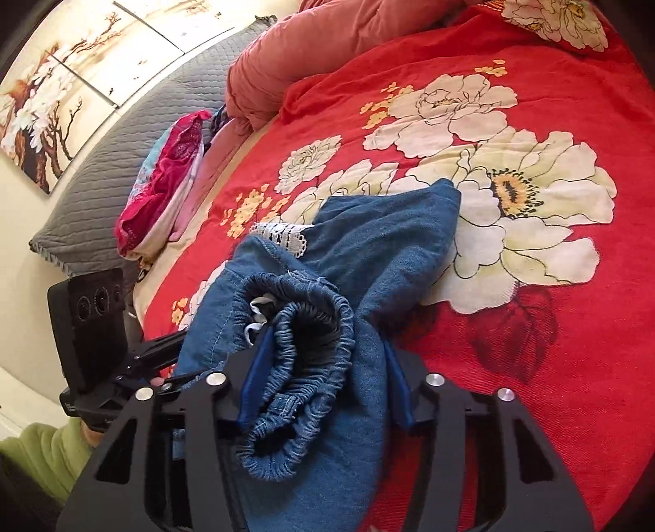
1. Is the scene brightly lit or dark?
Brightly lit
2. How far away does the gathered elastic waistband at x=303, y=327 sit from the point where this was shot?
11.9 centimetres
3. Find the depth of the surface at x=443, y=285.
11.4 centimetres
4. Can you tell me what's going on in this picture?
A black gripper with blue pads is positioned around a blue denim garment lying on a red floral bed cover.
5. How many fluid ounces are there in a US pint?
There are 16 US fluid ounces in a US pint.
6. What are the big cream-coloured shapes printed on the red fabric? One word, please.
Flowers
